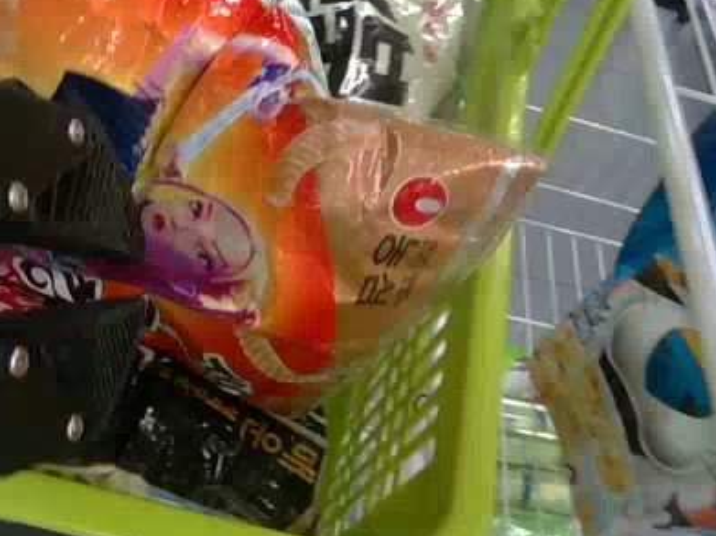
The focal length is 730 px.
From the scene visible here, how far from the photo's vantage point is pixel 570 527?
27.35 inches

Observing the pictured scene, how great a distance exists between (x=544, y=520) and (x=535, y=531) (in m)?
0.01

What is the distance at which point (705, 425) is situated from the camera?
388mm

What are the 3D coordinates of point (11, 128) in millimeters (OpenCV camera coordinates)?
(-61, -25, 130)

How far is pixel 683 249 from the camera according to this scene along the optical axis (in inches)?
9.34

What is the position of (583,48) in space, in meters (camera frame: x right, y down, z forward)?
(0.064, -0.062, 0.202)

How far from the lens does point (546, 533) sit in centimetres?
69.3

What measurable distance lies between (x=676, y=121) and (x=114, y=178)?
0.21m

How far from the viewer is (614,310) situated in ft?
1.52

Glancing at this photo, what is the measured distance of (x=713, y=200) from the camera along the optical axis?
0.42 m

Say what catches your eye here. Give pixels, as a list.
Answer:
- orange bag (279, 235)

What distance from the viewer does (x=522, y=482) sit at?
2.339 feet

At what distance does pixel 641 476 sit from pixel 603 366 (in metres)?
0.07

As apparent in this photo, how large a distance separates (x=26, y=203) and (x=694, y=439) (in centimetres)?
37.2

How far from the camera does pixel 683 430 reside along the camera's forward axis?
0.40 metres
